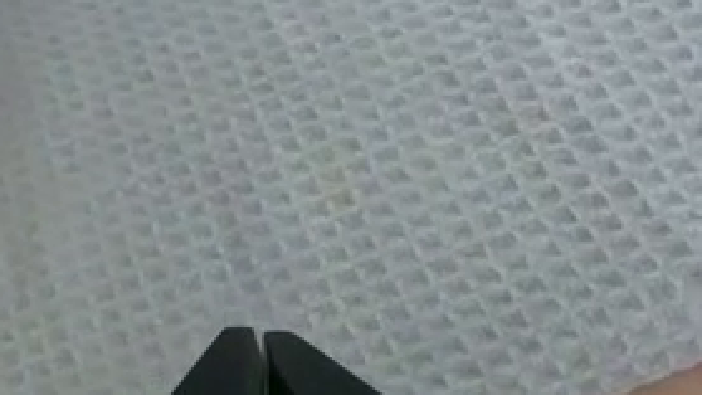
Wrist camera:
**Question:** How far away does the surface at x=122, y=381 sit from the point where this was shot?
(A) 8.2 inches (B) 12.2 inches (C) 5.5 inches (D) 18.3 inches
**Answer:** A

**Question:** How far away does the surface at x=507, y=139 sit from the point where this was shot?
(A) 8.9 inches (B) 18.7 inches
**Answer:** A

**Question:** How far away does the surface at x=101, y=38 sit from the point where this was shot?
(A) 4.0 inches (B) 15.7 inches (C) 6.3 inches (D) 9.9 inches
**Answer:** D

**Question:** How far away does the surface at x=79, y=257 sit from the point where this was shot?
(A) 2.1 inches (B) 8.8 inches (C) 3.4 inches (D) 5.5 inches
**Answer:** B

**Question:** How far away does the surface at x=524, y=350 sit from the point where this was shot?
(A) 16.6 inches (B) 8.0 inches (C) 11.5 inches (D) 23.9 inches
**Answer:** B

